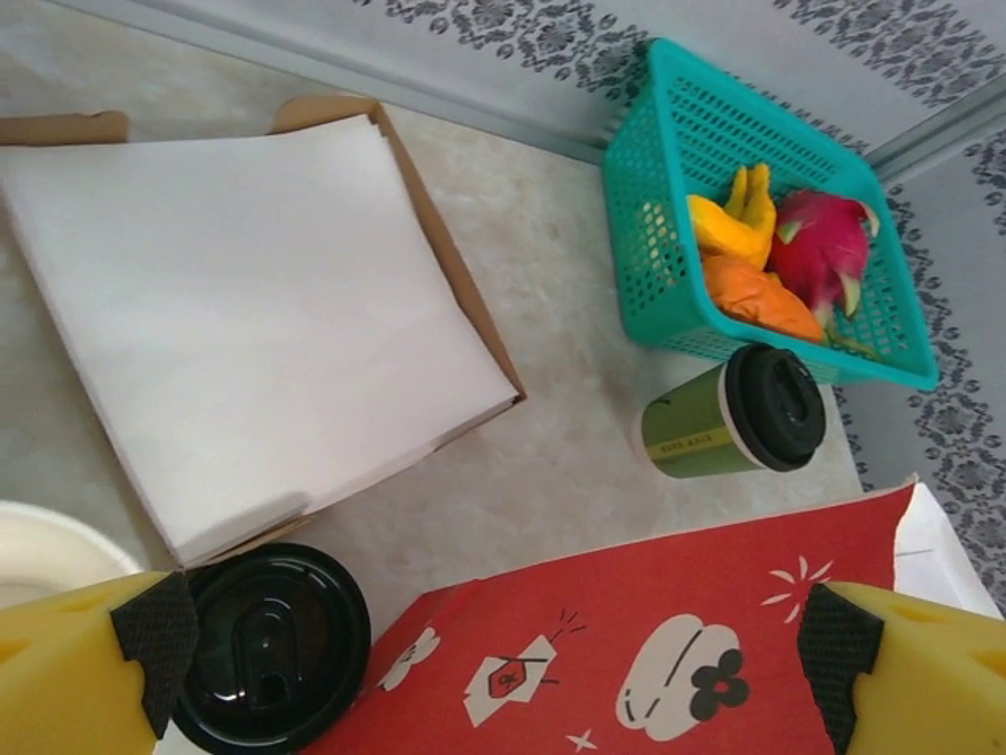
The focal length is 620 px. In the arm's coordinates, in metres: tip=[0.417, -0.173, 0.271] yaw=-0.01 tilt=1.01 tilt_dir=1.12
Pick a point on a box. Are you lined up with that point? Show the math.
Box: pixel (312, 110)
Going straight down, the gripper lands at: (192, 638)
Offset right in the image ≈ 0.001 m
Offset up in the image ≈ 0.286 m
Image right, in the arm's axes = (cos(yaw), sin(yaw)) = (cos(-0.01), sin(-0.01)) = (1.000, -0.010)
Image up, in the arm's axes = (-sin(yaw), cos(yaw)) = (0.010, 1.000)
Move = offset right · image right + offset up · image up = 0.001 · (1.000, -0.010) + 0.286 · (0.010, 1.000) = (0.004, 0.286) m
Target = tip + move = (0.417, -0.173) + (0.004, 0.286) = (0.421, 0.113) m
Distance to move = √(0.004² + 0.286²) = 0.286 m
Lined up (within 0.02 m)? 0.286 ≥ 0.02, so no
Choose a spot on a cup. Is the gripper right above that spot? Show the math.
Cup: pixel (748, 412)
Going straight down, the gripper lands at: (192, 638)
Offset right in the image ≈ 0.282 m
Offset up in the image ≈ 0.137 m
Image right, in the arm's axes = (cos(yaw), sin(yaw)) = (cos(-0.01), sin(-0.01)) = (1.000, -0.010)
Image up, in the arm's axes = (-sin(yaw), cos(yaw)) = (0.010, 1.000)
Move = offset right · image right + offset up · image up = 0.282 · (1.000, -0.010) + 0.137 · (0.010, 1.000) = (0.283, 0.134) m
Target = tip + move = (0.417, -0.173) + (0.283, 0.134) = (0.700, -0.039) m
Distance to move = √(0.283² + 0.134²) = 0.313 m
Lined up (within 0.02 m)? 0.313 ≥ 0.02, so no
